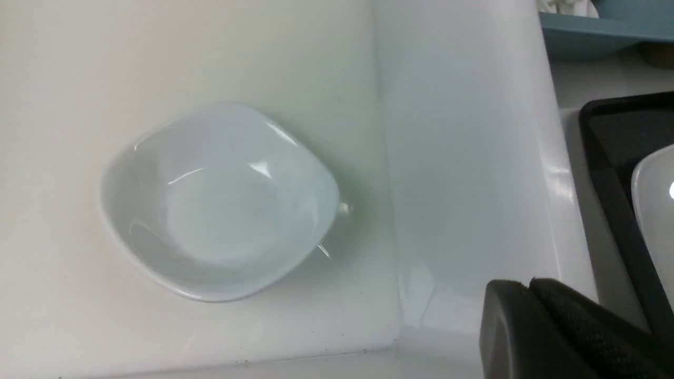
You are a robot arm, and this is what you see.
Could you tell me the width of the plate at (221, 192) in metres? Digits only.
0.136
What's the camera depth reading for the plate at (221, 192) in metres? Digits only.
0.319
